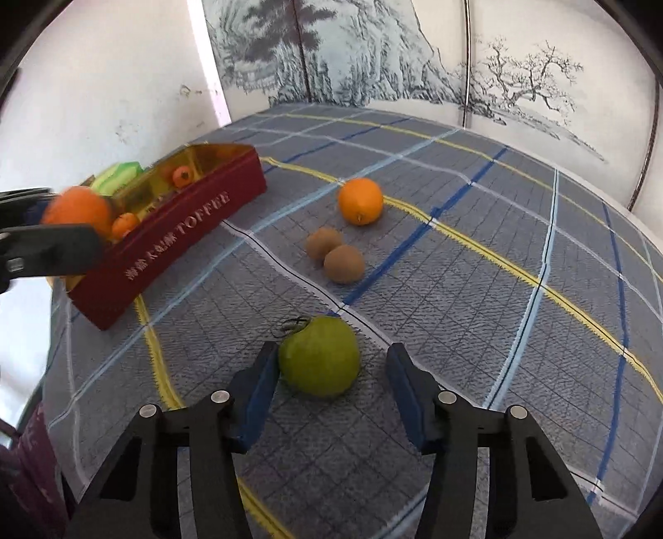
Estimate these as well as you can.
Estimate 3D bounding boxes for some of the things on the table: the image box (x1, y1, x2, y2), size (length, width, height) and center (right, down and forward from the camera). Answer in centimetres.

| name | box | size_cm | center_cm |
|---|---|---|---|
| brown longan fruit | [324, 245, 365, 284] | [2.4, 1.6, 2.0] | [0.8, 0.0, 15.9] |

